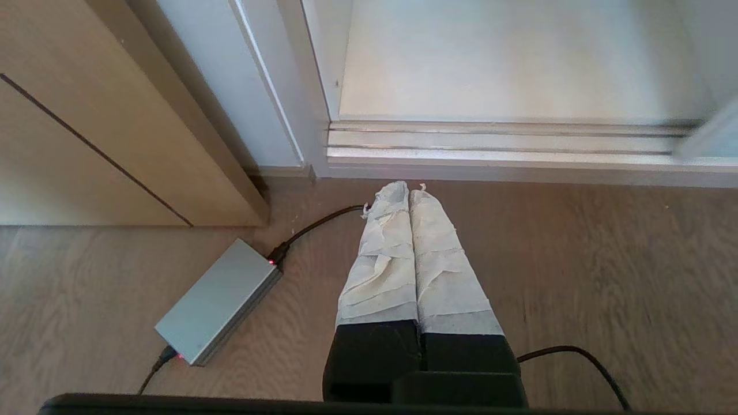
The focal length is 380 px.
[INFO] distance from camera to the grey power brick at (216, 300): 66.9 cm.
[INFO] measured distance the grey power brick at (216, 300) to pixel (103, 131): 33.5 cm.
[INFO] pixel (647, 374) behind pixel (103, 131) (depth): 16.9 cm.
